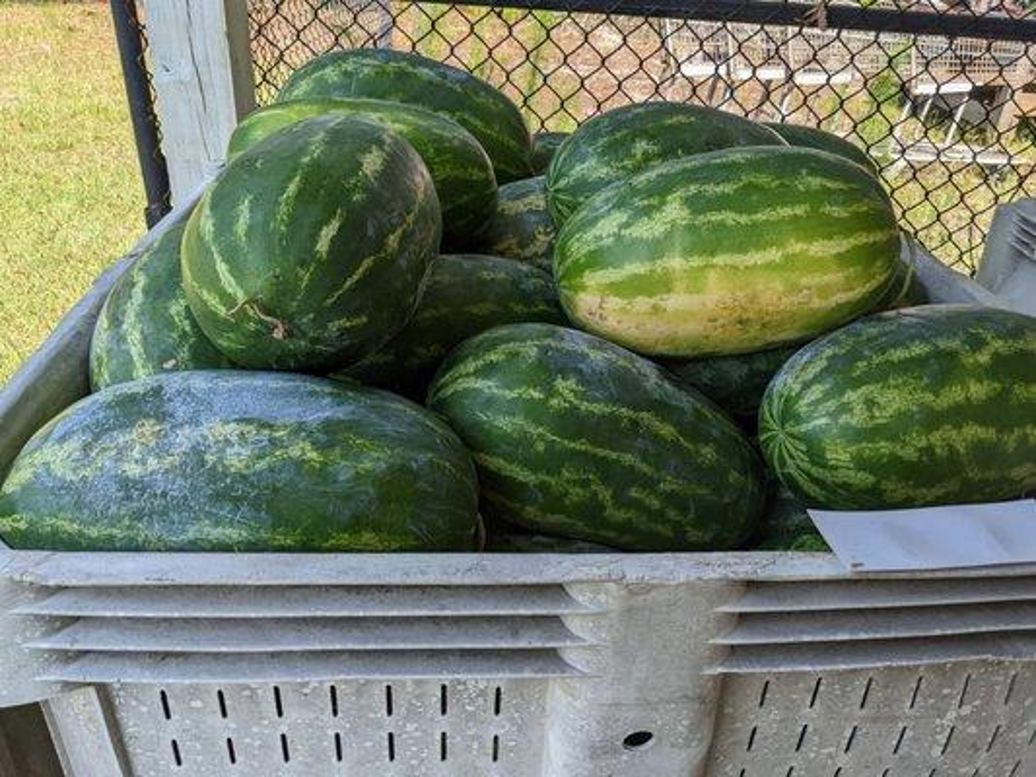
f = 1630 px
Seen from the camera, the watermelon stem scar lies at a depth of 161 centimetres.
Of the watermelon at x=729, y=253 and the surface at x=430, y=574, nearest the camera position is the surface at x=430, y=574.
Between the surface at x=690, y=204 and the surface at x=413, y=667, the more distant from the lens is the surface at x=690, y=204.
